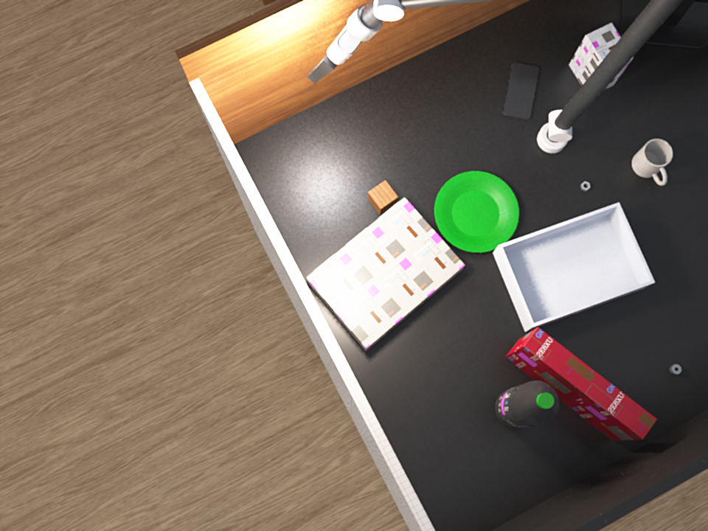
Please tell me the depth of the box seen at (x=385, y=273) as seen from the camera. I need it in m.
1.88 m

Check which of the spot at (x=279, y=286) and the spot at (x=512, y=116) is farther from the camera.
The spot at (x=279, y=286)

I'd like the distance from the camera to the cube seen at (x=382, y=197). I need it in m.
1.92 m

